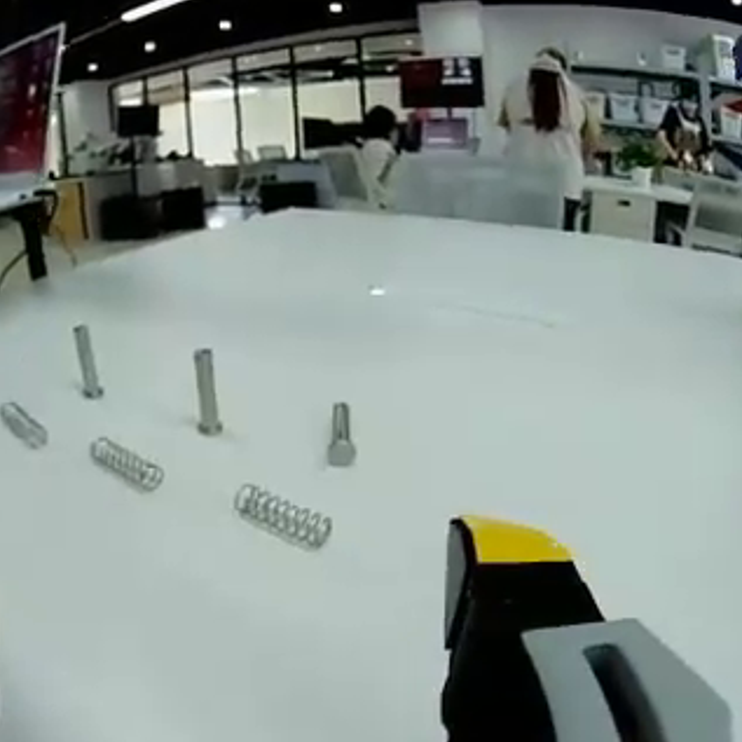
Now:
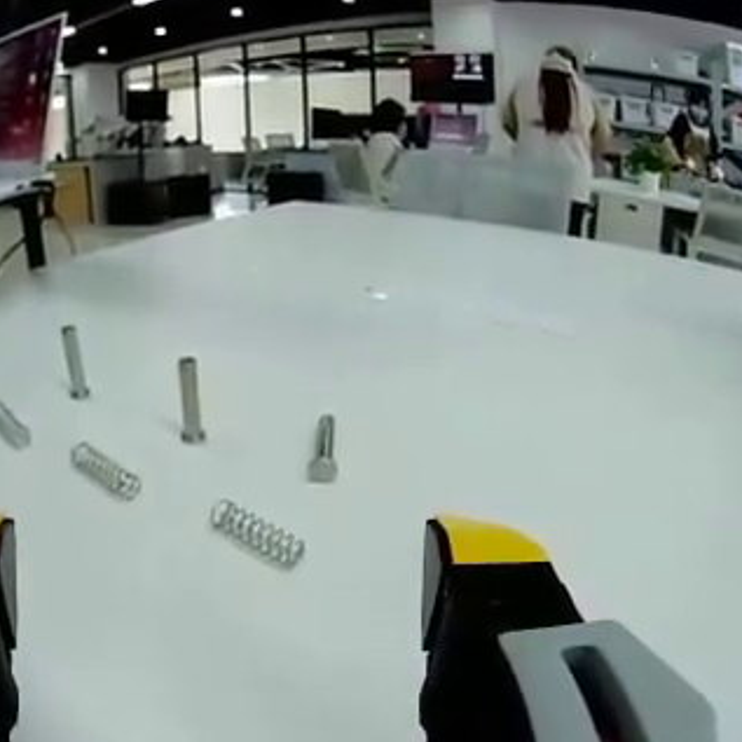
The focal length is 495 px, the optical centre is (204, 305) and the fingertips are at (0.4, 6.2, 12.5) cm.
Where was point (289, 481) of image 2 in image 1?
[308, 466]
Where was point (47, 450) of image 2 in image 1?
[66, 447]
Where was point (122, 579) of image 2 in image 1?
[148, 569]
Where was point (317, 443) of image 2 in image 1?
[333, 429]
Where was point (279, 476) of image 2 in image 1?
[298, 462]
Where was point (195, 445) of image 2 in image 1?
[213, 437]
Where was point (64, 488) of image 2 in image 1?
[84, 481]
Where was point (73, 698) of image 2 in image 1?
[78, 690]
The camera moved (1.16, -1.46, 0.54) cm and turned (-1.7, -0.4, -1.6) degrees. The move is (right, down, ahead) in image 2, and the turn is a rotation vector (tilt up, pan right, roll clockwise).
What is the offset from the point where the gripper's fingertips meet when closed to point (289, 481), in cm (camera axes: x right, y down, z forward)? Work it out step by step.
Match in image 1: (308, 466)
Lens distortion: small
Corrected for the turn = (308, 466) rotated by (1.7, 0.4, 1.6) degrees = (306, 453)
Parallax in y = 453 - 481 = -28 px
Pixels from centre = 453 - 305 = 148 px
Depth = (focal length · move down - pixels from centre · move ahead) / parallax = (495 · (-1.46) - 148 · 0.54) / (-28) = (-722.7 - 79.92) / (-28) = -802.62 / (-28) = 28.7 cm
Right of the camera ≈ 5.2 cm
Down from the camera ≈ 10.8 cm
From the fingertips = (right, down, depth) - fingertips = (5.2, 10.8, 28.7) - (0.4, 6.2, 12.5) = (4.8, 4.6, 16.2) cm
If I closed now, would that point be between the fingertips? no
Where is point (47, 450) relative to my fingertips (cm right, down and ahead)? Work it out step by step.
Match in image 1: (66, 447)
Lens distortion: too large to triangulate
Estimated depth ≈ 31.7 cm
Right of the camera ≈ -10.7 cm
Down from the camera ≈ 10.0 cm
From the fingertips = (right, down, depth) - fingertips = (-10.7, 10.0, 31.7) - (0.4, 6.2, 12.5) = (-11.1, 3.8, 19.2) cm
If I closed now, would that point be between the fingertips? no
